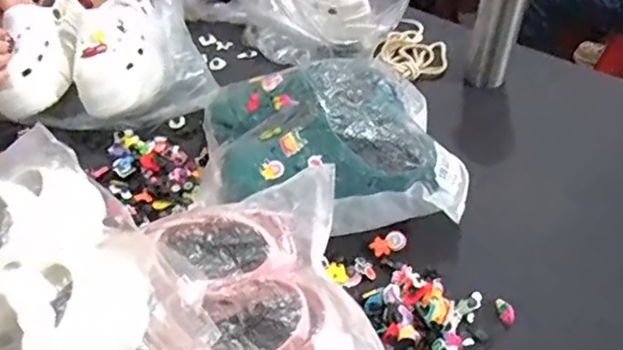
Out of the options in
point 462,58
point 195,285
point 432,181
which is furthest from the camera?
point 462,58

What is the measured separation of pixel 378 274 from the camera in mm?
642

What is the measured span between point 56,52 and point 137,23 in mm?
123

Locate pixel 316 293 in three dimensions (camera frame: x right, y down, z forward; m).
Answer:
(0.004, 0.113, 0.526)

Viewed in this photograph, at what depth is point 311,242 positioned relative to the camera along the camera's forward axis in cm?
62.7

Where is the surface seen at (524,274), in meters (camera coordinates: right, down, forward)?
(0.362, 0.170, 0.944)

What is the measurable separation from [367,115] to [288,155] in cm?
10.5

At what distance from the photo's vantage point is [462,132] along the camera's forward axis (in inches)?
35.92

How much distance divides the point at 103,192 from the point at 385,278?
324 millimetres

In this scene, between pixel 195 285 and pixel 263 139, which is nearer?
pixel 195 285

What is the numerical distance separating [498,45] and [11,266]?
0.681m

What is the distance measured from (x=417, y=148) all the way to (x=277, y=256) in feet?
0.696

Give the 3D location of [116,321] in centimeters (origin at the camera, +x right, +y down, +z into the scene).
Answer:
(-16.2, 12.1, 46.1)

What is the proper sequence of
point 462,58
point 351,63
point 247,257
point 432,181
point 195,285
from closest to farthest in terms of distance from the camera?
point 195,285 < point 247,257 < point 432,181 < point 351,63 < point 462,58

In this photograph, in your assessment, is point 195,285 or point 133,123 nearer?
point 195,285

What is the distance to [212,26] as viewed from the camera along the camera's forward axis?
3.154 feet

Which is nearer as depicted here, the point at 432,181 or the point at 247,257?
the point at 247,257

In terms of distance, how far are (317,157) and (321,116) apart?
0.163ft

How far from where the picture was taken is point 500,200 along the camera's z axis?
0.939m

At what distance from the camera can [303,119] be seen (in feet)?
2.147

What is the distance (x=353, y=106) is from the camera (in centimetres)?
66.4

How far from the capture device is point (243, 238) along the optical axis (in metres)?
0.546

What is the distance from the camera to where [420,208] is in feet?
2.134
